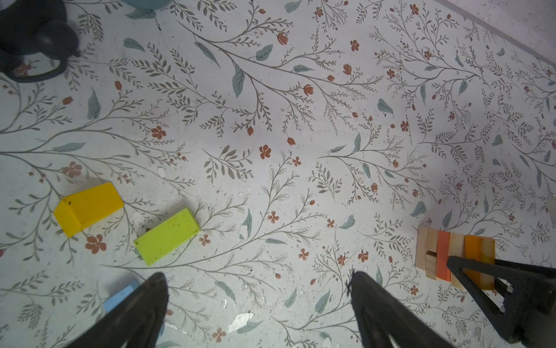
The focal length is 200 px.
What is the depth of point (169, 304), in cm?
21.7
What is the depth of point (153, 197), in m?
0.221
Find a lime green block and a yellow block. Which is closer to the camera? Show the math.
Lime green block: at (159, 242), depth: about 20.6 cm
Yellow block: at (84, 208), depth: about 18.5 cm
Compare the depths: 18.5 < 20.6
Answer: yellow block
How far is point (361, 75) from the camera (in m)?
0.299
